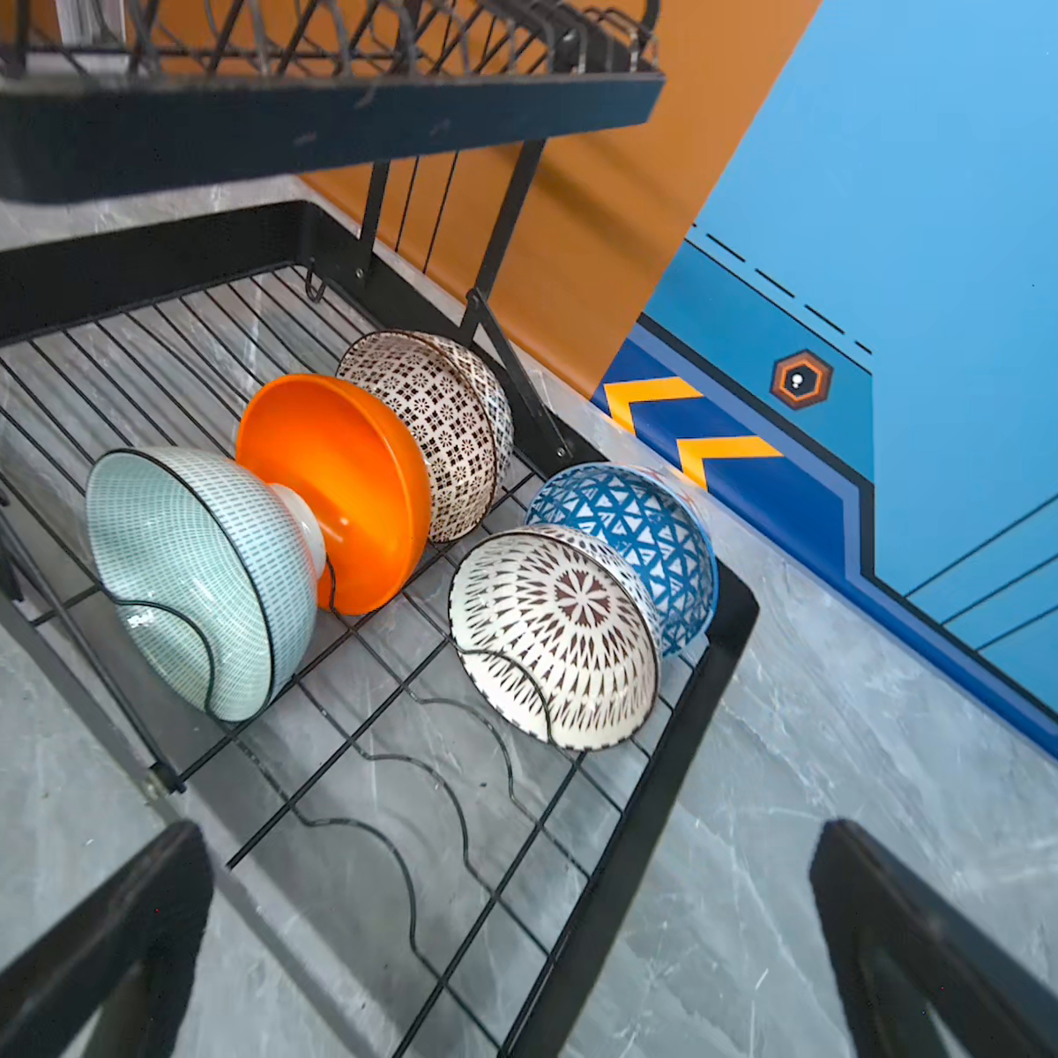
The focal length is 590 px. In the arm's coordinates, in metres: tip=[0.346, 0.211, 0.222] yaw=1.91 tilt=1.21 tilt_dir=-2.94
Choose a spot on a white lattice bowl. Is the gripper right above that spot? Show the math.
White lattice bowl: at (551, 611)
Where the gripper would land: (342, 981)
Error right in the image ≈ 0.081 m
Error up in the image ≈ 0.158 m
Image right, in the arm's axes = (cos(yaw), sin(yaw)) = (cos(1.91), sin(1.91)) = (-0.333, 0.943)
Image up, in the arm's axes = (-sin(yaw), cos(yaw)) = (-0.943, -0.333)
Move = error right × image right + error up × image up = 0.081 × (-0.333, 0.943) + 0.158 × (-0.943, -0.333) = (-0.176, 0.024) m
Target = tip + move = (0.346, 0.211) + (-0.176, 0.024) = (0.170, 0.235) m
Length of the move = √((-0.176)² + 0.024²) = 0.178 m
Lined up (within 0.02 m)? 0.178 ≥ 0.02, so no
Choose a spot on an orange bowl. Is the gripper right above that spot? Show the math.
Orange bowl: at (322, 438)
Where the gripper would land: (342, 981)
Error right in the image ≈ -0.059 m
Error up in the image ≈ 0.209 m
Image right, in the arm's axes = (cos(yaw), sin(yaw)) = (cos(1.91), sin(1.91)) = (-0.333, 0.943)
Image up, in the arm's axes = (-sin(yaw), cos(yaw)) = (-0.943, -0.333)
Move = error right × image right + error up × image up = -0.059 × (-0.333, 0.943) + 0.209 × (-0.943, -0.333) = (-0.177, -0.125) m
Target = tip + move = (0.346, 0.211) + (-0.177, -0.125) = (0.169, 0.086) m
Length of the move = √((-0.177)² + (-0.125)²) = 0.217 m
Lined up (within 0.02 m)? 0.217 ≥ 0.02, so no
